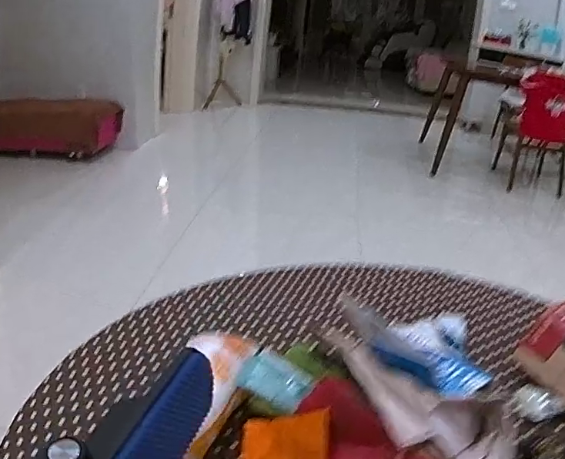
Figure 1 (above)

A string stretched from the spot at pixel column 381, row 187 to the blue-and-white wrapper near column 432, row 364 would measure 2.6 m.
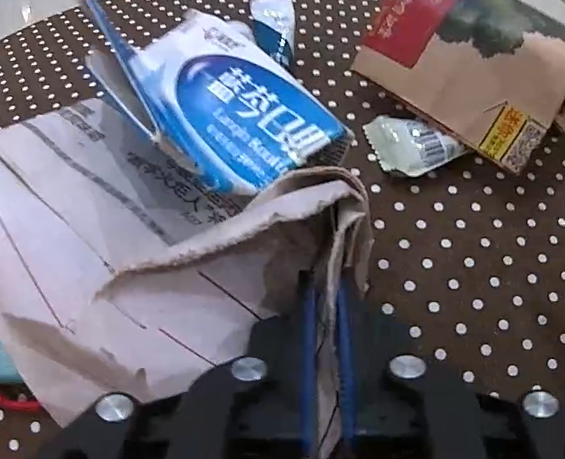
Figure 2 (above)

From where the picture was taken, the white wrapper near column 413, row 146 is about 0.2 m away.
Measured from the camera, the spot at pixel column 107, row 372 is 0.1 m away.
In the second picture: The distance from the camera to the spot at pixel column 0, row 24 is 1.8 m.
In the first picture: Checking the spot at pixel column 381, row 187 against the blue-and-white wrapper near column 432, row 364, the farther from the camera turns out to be the spot at pixel column 381, row 187.
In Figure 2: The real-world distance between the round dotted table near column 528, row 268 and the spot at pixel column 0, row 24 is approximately 2.6 m.
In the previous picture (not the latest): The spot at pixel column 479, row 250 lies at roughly 2.1 m from the camera.
